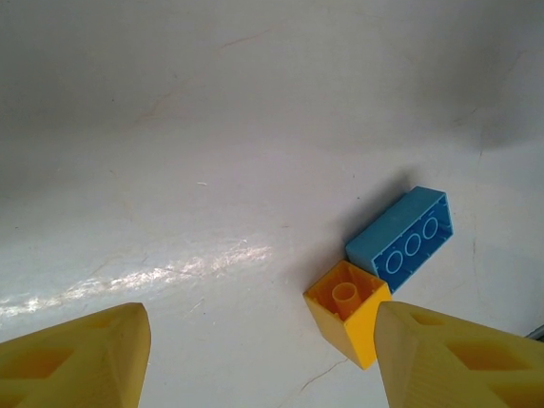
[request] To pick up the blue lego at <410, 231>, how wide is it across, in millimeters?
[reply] I'd say 35 mm.
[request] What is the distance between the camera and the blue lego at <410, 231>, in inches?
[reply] It's about 8.0 in away.
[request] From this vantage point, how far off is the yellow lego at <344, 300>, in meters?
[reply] Looks like 0.191 m.
